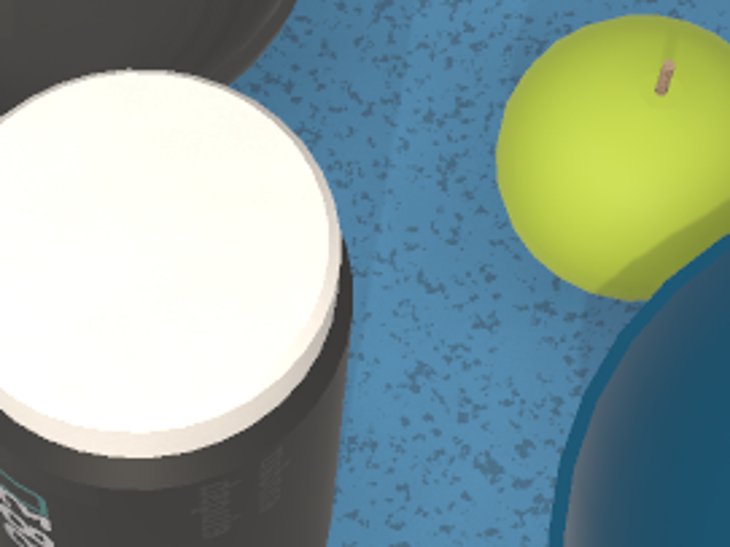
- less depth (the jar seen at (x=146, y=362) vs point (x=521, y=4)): the jar seen at (x=146, y=362)
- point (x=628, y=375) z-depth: 18.7 inches
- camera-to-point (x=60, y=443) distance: 15.5 inches
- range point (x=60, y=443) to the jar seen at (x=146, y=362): 0.8 inches
